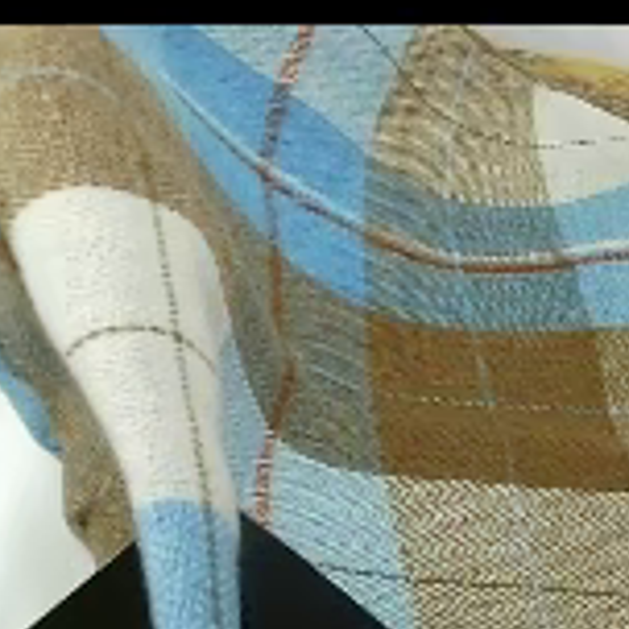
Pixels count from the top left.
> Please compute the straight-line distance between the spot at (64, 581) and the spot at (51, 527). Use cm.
3.4 centimetres
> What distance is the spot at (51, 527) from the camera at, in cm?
44.8 centimetres
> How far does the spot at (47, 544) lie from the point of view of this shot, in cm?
44.2 centimetres
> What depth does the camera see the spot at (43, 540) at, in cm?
44.6 centimetres
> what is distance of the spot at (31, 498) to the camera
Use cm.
46.8 centimetres
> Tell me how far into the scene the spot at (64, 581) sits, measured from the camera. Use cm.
42.3 centimetres
